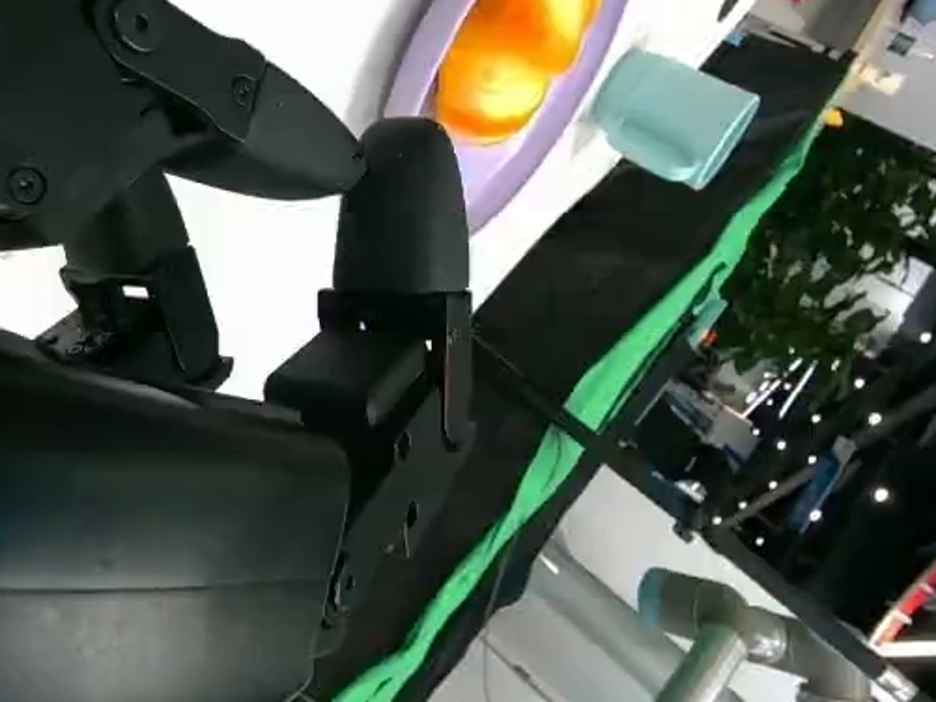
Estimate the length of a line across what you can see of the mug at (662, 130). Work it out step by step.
True size ≈ 7.9 cm
Endpoints: (643, 169), (694, 68)
Size in the image = √((694 − 643)² + (169 − 68)²) = 113 px
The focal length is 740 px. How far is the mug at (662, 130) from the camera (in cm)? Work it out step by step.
Depth = focal length × true size / size in the image = 740 × 7.9 / 113 = 51.7 cm
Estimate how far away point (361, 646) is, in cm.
83.2
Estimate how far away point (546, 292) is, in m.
0.966
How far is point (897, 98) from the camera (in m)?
2.084
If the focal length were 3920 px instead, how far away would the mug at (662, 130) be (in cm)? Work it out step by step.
Depth = focal length × true size / size in the image = 3920 × 7.9 / 113 = 274.1 cm
